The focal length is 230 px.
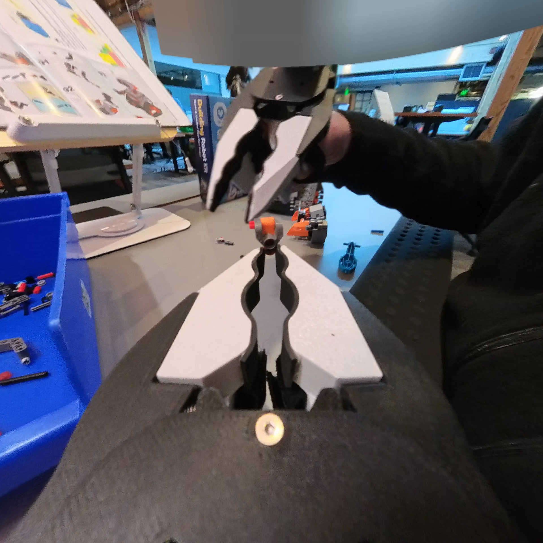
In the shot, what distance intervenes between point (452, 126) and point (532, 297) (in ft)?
15.284

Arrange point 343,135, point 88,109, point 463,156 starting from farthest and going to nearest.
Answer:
point 88,109
point 463,156
point 343,135

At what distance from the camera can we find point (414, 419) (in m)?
0.054

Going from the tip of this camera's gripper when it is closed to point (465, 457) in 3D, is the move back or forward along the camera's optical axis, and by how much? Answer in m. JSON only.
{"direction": "back", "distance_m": 0.103}

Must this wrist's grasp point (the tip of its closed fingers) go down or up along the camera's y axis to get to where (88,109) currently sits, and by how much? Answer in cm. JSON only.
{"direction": "up", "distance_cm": 21.6}

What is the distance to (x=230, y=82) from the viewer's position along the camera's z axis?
290.7 centimetres

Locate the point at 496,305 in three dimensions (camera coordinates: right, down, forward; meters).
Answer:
(0.177, 0.026, 0.179)

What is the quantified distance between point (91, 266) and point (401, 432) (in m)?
0.409

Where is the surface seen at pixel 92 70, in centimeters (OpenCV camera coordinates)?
(-28.8, -32.3, 36.7)

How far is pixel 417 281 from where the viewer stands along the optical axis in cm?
28.2

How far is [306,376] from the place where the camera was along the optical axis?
6.9 cm

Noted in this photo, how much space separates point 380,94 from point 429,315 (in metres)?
2.518

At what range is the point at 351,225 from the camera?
1.598ft

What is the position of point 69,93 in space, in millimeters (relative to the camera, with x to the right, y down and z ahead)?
(-278, -245, 314)

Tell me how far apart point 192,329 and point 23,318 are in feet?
0.958

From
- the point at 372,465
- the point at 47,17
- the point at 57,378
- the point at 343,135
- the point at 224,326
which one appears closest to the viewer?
the point at 372,465

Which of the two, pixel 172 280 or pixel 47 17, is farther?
pixel 47 17

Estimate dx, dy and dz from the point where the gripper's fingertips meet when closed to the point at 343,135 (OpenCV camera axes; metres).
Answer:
(0.079, -0.134, 0.098)

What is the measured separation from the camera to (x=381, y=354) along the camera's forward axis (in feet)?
0.228

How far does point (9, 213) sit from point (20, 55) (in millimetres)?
208

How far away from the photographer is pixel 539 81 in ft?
12.797

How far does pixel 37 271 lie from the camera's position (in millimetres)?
300

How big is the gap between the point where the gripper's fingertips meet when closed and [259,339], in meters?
0.114

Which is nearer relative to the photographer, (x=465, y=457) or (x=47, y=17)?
(x=465, y=457)

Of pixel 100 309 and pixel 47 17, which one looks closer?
pixel 100 309

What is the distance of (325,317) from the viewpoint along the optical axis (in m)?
0.082

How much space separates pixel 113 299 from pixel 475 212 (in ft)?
1.606
